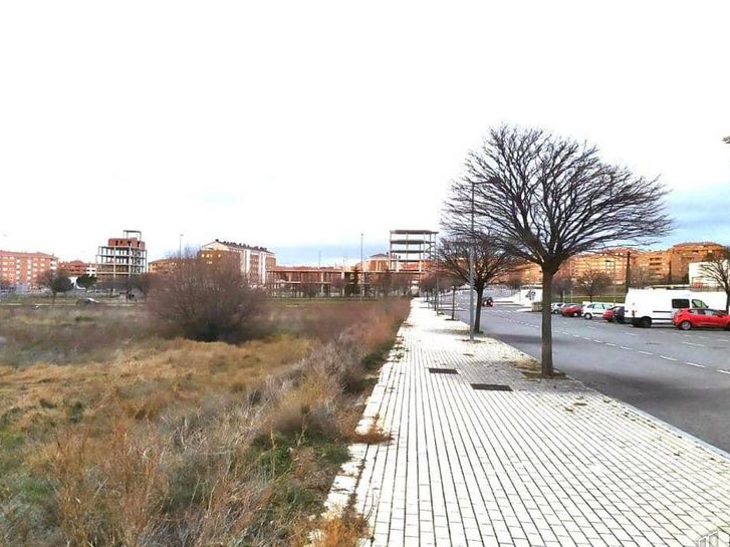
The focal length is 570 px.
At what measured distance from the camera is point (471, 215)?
48.4 feet

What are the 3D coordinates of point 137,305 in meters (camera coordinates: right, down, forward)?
(-14.93, 2.11, 37.09)

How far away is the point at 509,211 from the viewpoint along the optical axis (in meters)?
13.9

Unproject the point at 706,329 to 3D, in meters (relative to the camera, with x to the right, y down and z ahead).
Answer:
(20.02, 3.31, 33.91)

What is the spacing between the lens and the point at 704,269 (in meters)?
43.7

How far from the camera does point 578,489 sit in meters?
5.48

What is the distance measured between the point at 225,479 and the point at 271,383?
21.0ft

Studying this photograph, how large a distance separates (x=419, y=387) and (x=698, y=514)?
7006 mm

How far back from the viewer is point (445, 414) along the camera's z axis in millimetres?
9098

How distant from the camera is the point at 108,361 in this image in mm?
20515

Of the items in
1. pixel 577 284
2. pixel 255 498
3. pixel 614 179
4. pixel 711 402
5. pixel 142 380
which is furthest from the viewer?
pixel 577 284

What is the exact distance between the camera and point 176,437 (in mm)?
6442

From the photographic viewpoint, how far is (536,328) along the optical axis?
108 feet

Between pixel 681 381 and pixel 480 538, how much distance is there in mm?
11113

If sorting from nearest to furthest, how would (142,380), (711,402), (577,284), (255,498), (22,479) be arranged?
(255,498) < (22,479) < (711,402) < (142,380) < (577,284)

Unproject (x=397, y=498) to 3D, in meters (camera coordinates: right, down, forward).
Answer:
(0.29, 2.02, 5.11)

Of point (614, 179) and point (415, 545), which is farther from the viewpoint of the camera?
point (614, 179)

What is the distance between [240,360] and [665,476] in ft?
56.9

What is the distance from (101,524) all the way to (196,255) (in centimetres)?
2765

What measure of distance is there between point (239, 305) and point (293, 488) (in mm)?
25373

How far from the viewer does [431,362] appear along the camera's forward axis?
16.3 meters

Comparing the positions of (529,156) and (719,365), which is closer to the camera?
(529,156)

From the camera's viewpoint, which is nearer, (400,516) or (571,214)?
(400,516)
